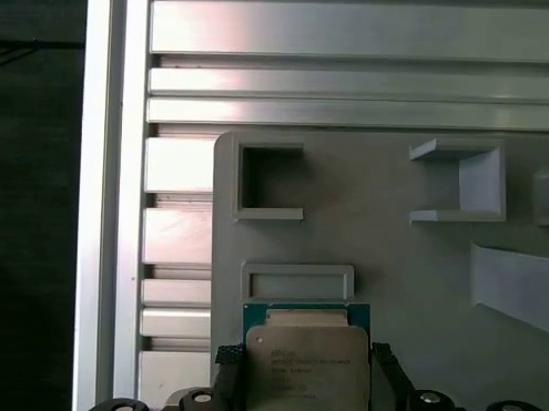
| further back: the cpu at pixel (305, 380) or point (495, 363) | Point (495, 363). |
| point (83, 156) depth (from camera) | 25 cm. |
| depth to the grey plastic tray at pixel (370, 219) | 24 cm. |
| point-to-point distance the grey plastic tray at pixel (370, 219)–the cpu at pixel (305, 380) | 11 cm. |
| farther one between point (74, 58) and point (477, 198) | Point (74, 58). |
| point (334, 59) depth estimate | 25 cm. |
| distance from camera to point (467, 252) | 24 cm. |
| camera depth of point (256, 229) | 24 cm. |
